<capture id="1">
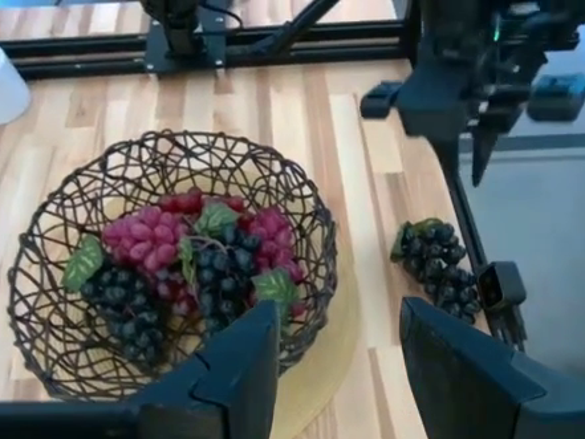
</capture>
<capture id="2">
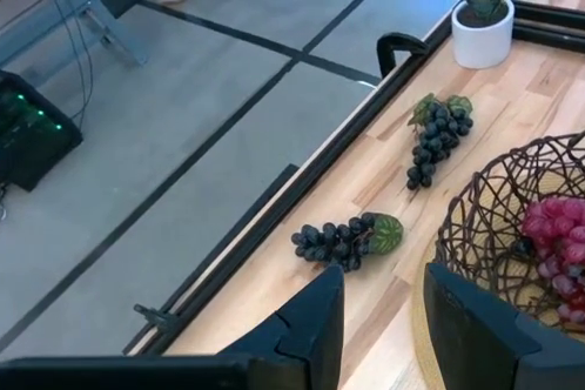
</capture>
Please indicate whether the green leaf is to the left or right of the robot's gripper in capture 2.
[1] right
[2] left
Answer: [1] right
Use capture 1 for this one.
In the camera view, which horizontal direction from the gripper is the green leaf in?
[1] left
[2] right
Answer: [1] left
